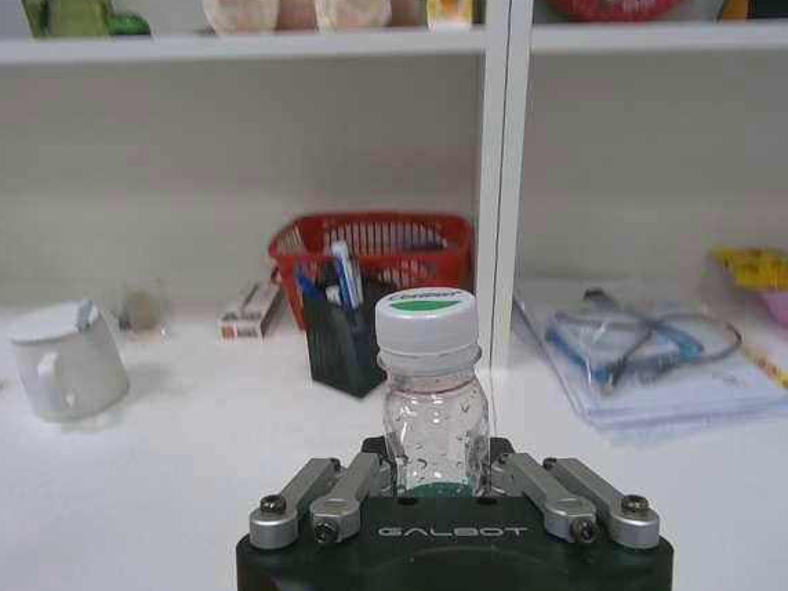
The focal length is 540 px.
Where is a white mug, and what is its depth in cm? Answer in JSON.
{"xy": [64, 363], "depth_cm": 51.5}
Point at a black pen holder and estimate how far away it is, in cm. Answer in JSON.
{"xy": [338, 352], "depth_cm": 55.0}
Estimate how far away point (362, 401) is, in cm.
56.3
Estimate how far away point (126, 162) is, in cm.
77.0
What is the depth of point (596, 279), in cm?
79.8
